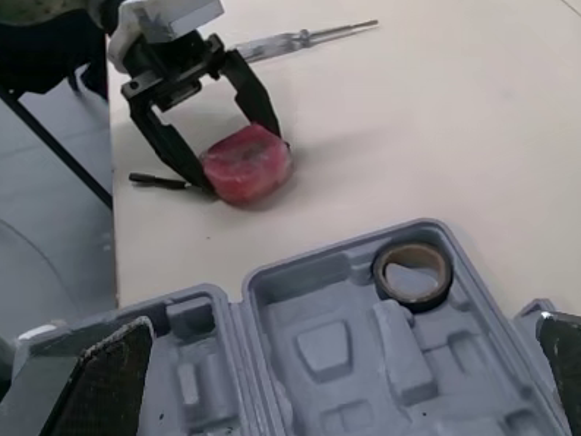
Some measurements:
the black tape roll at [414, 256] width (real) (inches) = 1.7
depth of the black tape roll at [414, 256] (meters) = 0.325
